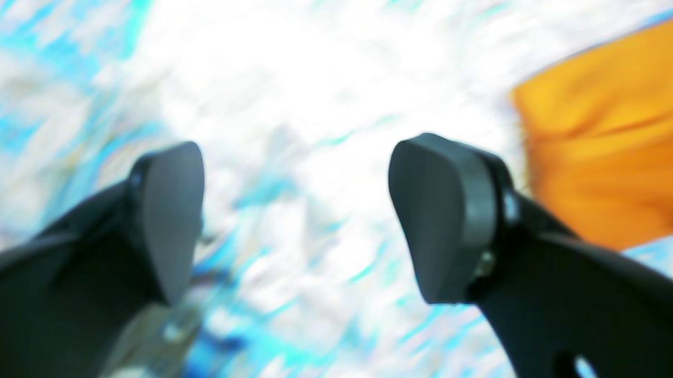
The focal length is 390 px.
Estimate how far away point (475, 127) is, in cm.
24.1
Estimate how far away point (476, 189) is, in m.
0.075
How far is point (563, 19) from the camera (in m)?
0.256
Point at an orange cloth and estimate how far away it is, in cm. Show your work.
Location: (644, 112)
Opposite edges: (638, 32), (665, 234)
Size in pixels = sqrt((665 - 638)**2 + (234 - 32)**2) = 204 px
Actual size ~ 13.5 cm
Depth = focal length * actual size / size in pixels = 390 * 13.5 / 204 = 25.8 cm
